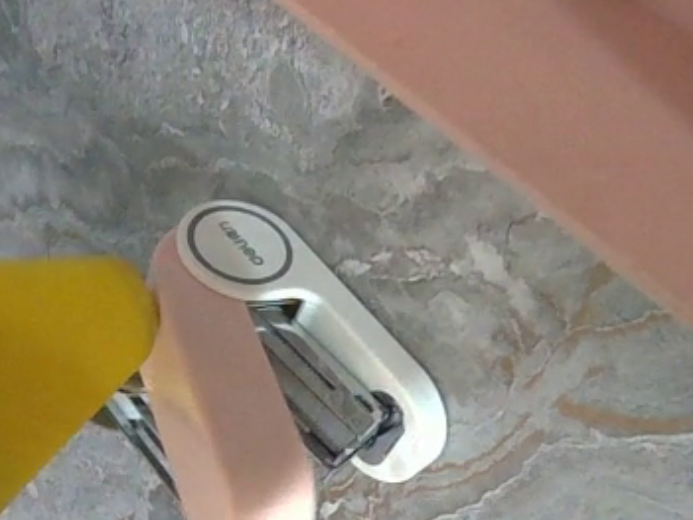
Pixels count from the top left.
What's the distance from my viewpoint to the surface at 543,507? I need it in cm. 13.6
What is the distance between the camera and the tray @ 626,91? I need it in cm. 8.2
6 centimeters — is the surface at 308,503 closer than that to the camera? no
